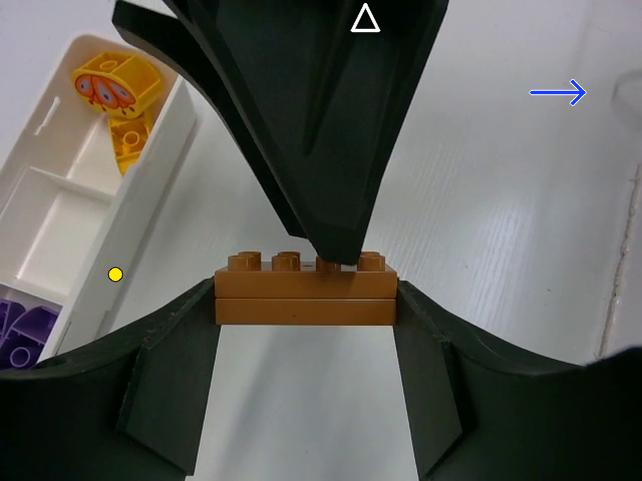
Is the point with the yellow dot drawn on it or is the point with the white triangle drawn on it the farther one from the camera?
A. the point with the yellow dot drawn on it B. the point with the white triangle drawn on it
A. the point with the yellow dot drawn on it
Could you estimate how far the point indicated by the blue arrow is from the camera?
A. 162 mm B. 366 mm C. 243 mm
B. 366 mm
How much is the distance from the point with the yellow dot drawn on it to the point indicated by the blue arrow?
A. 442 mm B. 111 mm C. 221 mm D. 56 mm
A. 442 mm
